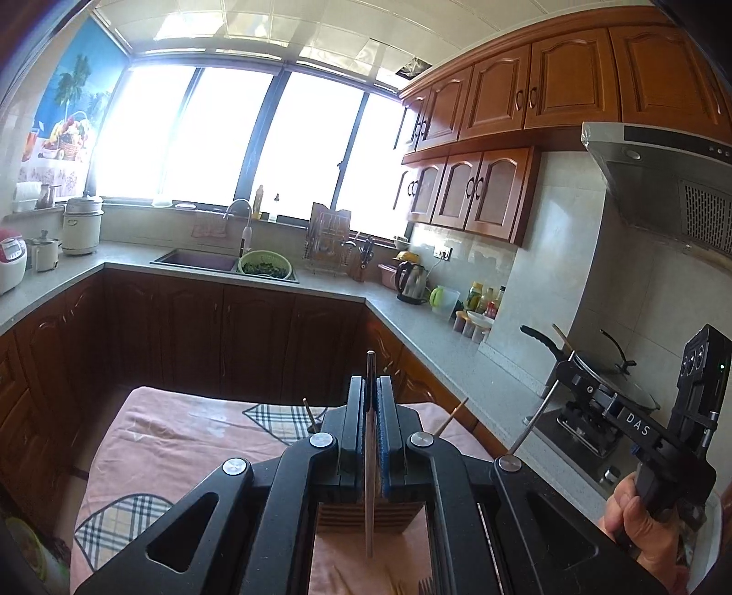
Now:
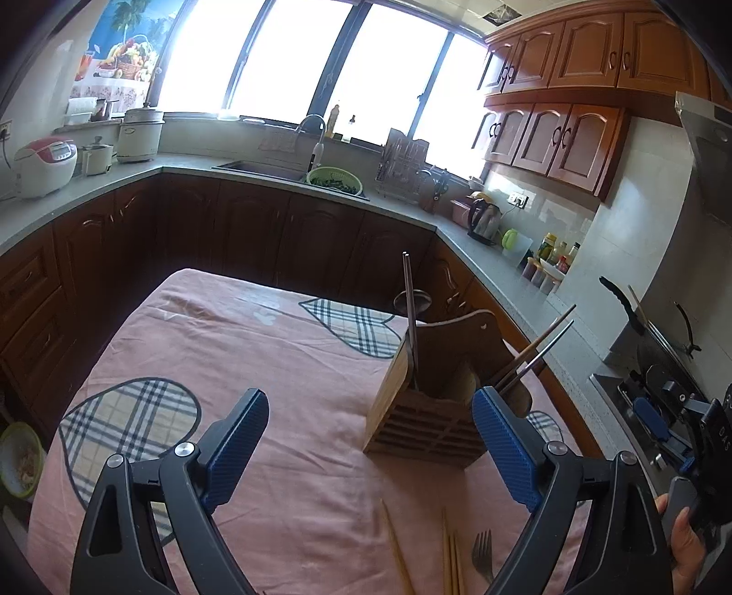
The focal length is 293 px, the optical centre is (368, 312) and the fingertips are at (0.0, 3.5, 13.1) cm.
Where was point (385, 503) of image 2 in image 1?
[337, 568]
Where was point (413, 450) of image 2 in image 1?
[353, 526]
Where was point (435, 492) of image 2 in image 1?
[378, 554]
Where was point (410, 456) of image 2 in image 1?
[352, 531]
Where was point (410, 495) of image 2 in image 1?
[356, 559]
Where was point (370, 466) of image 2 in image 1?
[320, 543]
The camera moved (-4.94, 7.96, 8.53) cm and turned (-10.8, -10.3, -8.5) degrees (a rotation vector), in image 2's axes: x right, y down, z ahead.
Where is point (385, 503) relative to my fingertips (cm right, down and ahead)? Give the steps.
In image 1: (337, 568)
Lens distortion: too large to triangulate
Estimated depth ≈ 25.7 cm
Right of the camera ≈ 1.8 cm
Down from the camera ≈ 19.9 cm
Offset = (right, down, depth) - fingertips = (1.8, 19.9, 25.7) - (0.0, 3.5, 13.1) = (1.8, 16.4, 12.6) cm
If I closed now, would that point be between the fingertips? no
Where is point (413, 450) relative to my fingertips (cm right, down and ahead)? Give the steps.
In image 1: (353, 526)
Lens distortion: too large to triangulate
Estimated depth ≈ 30.5 cm
Right of the camera ≈ 5.1 cm
Down from the camera ≈ 15.7 cm
Offset = (right, down, depth) - fingertips = (5.1, 15.7, 30.5) - (0.0, 3.5, 13.1) = (5.1, 12.2, 17.4) cm
If I closed now, would that point be between the fingertips? no
